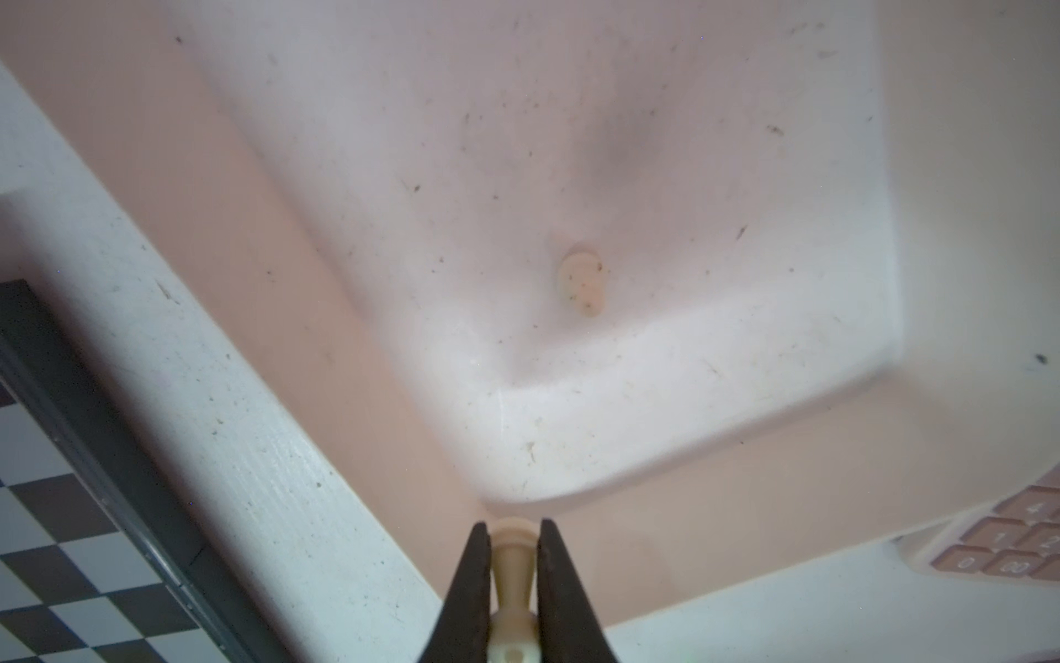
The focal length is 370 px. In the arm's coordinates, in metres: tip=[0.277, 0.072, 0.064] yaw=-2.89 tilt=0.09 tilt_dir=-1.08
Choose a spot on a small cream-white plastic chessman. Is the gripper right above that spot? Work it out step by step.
Small cream-white plastic chessman: pixel (583, 274)
Where the gripper would land: (507, 542)
Offset right in the picture ≈ 0.022 m
Offset up in the picture ≈ 0.054 m
Picture right, in the arm's axes = (cos(yaw), sin(yaw)) = (cos(-2.89), sin(-2.89)) = (-0.969, -0.249)
Picture up, in the arm's axes = (-sin(yaw), cos(yaw)) = (0.249, -0.969)
Move = offset right × picture right + offset up × picture up = 0.022 × (-0.969, -0.249) + 0.054 × (0.249, -0.969) = (-0.008, -0.058) m
Target = tip + move = (0.277, 0.072) + (-0.008, -0.058) = (0.269, 0.014) m
Length of the move = √((-0.008)² + (-0.058)²) = 0.059 m
Lined up (within 0.02 m)? 0.059 ≥ 0.02, so no
